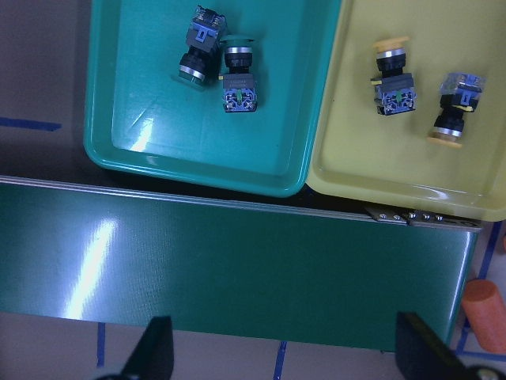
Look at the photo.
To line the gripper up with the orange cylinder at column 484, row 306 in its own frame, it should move 273 millimetres right and 114 millimetres down.
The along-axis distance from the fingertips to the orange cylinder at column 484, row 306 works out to 284 millimetres.
